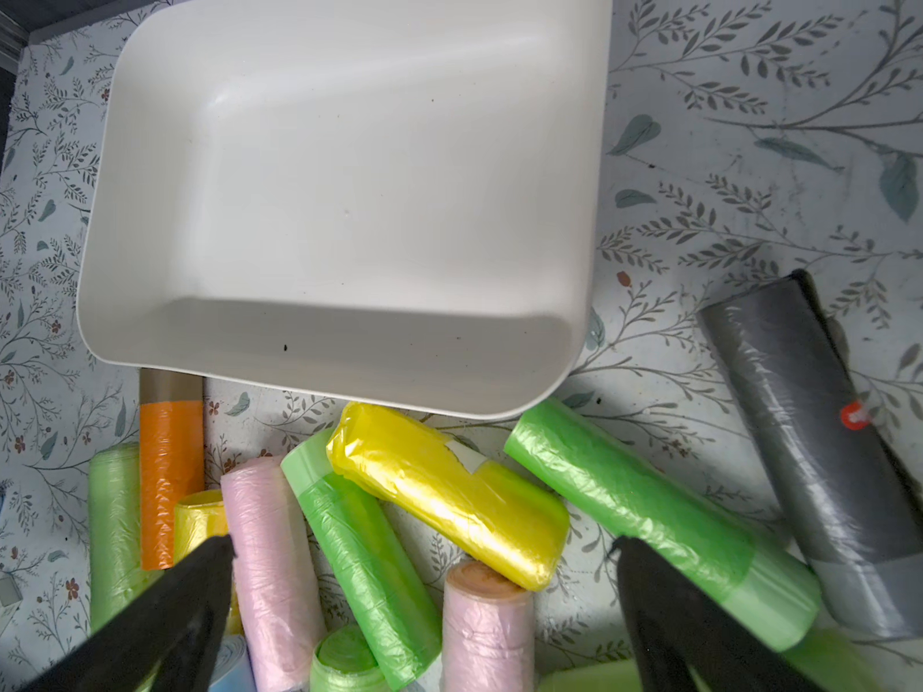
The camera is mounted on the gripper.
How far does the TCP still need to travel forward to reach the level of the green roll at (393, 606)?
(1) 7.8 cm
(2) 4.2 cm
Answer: (1)
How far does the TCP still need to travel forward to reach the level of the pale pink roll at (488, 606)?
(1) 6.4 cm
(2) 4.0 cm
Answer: (1)
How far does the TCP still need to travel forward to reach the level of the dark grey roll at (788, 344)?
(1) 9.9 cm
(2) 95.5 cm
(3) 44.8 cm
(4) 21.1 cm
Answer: (1)
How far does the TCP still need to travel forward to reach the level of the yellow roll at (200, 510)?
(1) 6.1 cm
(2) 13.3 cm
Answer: (2)
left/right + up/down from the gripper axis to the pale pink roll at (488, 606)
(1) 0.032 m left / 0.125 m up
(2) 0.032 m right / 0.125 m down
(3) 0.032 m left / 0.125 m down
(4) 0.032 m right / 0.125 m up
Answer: (2)
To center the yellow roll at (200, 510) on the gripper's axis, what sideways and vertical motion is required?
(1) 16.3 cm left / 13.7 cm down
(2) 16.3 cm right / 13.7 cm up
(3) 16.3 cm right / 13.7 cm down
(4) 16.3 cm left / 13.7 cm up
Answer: (1)
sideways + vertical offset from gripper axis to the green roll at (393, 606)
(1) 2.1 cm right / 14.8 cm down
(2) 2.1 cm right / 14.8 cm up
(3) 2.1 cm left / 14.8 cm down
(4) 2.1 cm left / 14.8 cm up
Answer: (3)
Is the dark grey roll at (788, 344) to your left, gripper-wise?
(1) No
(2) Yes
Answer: (1)
